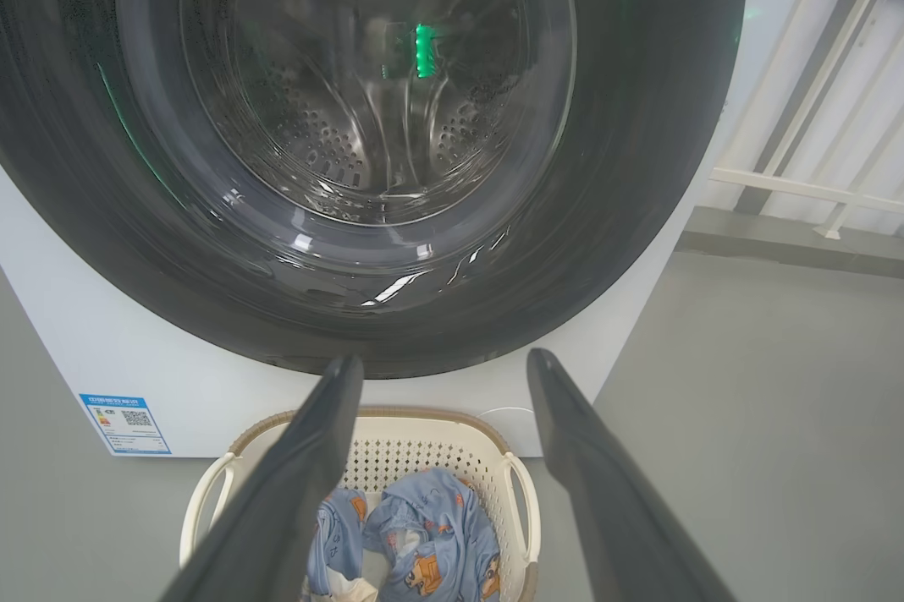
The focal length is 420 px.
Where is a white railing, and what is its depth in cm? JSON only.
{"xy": [847, 197], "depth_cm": 111.7}
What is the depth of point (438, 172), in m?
0.357
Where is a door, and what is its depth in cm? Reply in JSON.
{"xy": [643, 213], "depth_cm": 30.0}
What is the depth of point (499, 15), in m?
0.279
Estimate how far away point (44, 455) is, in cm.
47.3
